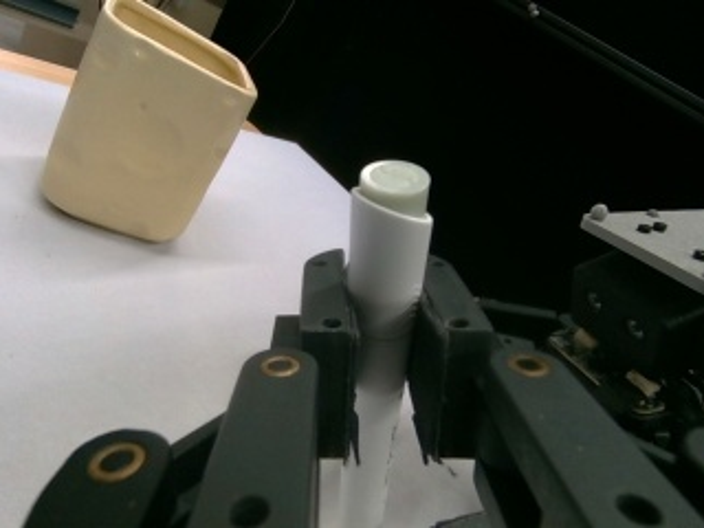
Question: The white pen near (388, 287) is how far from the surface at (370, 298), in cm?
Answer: They're about 0.4 centimetres apart.

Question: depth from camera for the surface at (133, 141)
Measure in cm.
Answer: The camera is 23.5 centimetres from the surface at (133, 141).

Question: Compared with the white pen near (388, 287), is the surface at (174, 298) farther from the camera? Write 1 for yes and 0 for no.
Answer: 1

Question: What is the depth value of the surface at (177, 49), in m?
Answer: 0.285 metres or so.

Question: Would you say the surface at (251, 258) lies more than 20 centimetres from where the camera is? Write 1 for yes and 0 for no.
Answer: 1

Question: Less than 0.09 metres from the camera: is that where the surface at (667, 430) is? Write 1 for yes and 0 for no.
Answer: 0

